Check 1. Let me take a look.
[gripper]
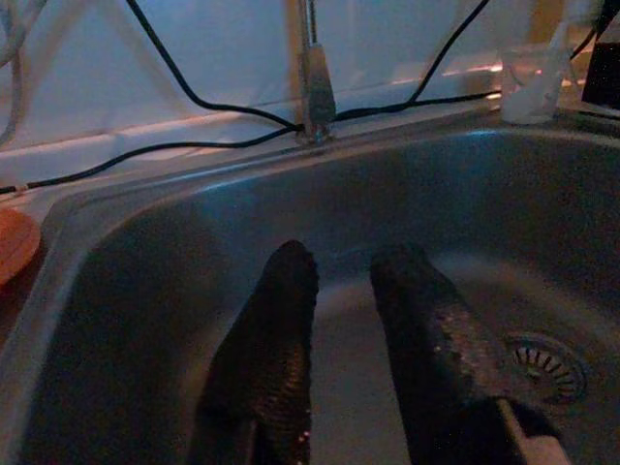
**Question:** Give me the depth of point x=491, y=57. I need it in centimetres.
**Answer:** 50.8

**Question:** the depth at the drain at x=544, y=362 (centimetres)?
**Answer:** 36.8

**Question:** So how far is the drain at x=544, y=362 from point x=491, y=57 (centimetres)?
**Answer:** 37.9

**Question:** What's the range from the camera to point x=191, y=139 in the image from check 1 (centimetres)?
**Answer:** 40.4

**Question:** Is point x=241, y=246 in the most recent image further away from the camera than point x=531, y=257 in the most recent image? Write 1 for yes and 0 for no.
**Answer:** 0

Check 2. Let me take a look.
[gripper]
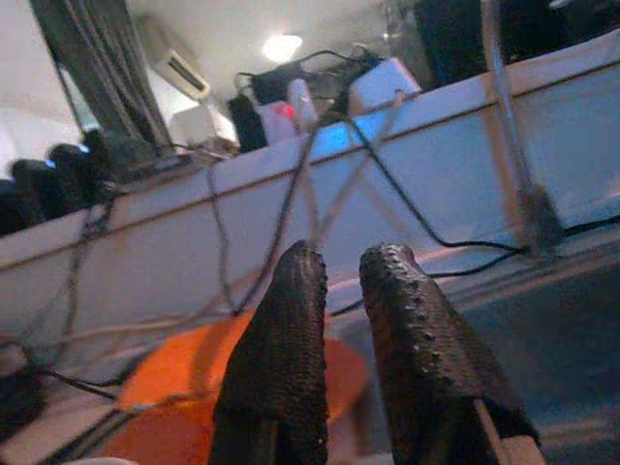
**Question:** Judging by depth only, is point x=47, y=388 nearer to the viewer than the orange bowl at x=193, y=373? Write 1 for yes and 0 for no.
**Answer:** 0

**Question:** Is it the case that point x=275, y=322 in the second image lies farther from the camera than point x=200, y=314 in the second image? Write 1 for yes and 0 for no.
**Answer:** 0

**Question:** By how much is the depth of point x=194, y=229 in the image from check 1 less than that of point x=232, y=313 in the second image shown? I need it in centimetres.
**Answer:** 15.1

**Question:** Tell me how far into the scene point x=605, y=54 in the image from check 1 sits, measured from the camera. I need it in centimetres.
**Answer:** 40.4

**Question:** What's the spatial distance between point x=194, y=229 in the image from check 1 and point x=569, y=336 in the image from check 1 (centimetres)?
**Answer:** 37.3

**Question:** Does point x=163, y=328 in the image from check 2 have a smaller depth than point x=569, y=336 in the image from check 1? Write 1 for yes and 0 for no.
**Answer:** 0

